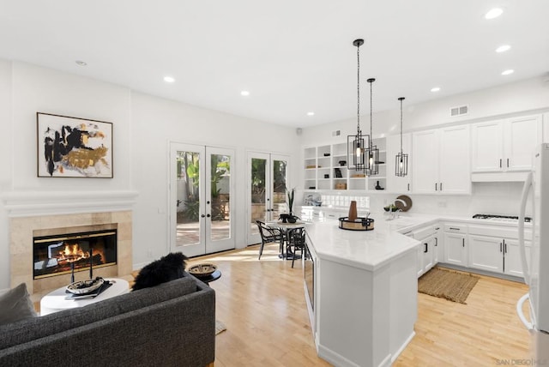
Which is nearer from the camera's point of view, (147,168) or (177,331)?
(177,331)

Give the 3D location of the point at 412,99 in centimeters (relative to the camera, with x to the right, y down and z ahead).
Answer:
(261, -158, 488)

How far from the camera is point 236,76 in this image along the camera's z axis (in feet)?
12.6

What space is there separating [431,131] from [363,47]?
2.74m

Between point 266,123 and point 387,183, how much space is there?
3.21 meters

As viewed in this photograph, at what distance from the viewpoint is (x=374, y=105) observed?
17.1ft

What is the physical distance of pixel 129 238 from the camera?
4.23 m

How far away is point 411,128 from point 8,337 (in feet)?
19.5

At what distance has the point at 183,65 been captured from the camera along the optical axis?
3.47 m

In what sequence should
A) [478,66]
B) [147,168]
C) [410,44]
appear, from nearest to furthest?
1. [410,44]
2. [478,66]
3. [147,168]

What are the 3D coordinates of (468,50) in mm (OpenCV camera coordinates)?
(2330, -1599, 3090)

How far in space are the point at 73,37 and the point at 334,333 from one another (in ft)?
13.0

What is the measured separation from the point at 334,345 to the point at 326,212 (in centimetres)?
439

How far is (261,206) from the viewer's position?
643 centimetres

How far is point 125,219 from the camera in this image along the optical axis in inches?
165

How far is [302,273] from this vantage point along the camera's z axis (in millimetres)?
4285

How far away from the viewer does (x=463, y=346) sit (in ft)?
7.75

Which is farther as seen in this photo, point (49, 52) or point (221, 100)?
point (221, 100)

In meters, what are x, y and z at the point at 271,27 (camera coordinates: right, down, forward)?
(-0.03, -1.61, 2.66)

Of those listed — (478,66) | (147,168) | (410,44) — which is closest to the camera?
(410,44)

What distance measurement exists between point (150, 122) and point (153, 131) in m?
0.17

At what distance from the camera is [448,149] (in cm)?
468

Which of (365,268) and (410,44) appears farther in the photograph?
(410,44)
